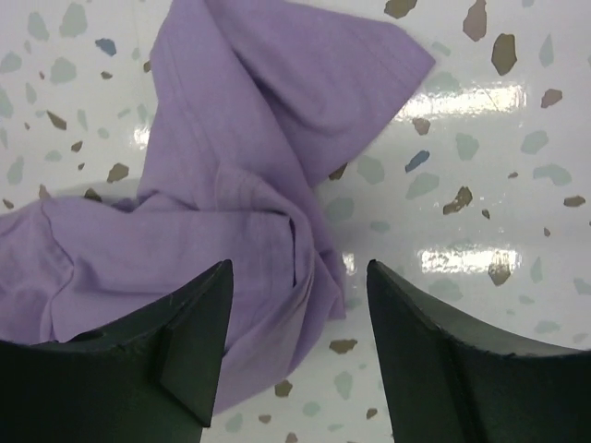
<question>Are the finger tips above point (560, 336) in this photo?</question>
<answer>Yes.</answer>
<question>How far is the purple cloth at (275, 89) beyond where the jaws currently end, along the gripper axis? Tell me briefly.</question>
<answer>Approximately 11.7 centimetres.</answer>
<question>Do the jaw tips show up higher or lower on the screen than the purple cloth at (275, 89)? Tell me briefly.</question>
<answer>The jaw tips are lower in the shot.</answer>
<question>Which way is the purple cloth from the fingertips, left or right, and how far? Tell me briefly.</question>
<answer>About 1.5 centimetres left, I think.</answer>
